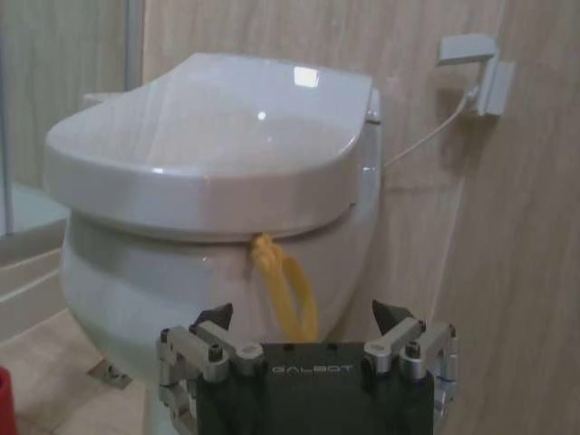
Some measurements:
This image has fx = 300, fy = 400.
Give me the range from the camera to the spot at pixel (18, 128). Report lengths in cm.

74.8 cm

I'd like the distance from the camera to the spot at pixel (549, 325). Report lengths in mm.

392 mm

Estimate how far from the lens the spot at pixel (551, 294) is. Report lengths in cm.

40.0 cm

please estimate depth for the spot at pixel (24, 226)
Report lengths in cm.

77.1 cm

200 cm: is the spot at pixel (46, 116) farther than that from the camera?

No

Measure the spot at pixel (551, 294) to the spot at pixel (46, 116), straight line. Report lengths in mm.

1155 mm

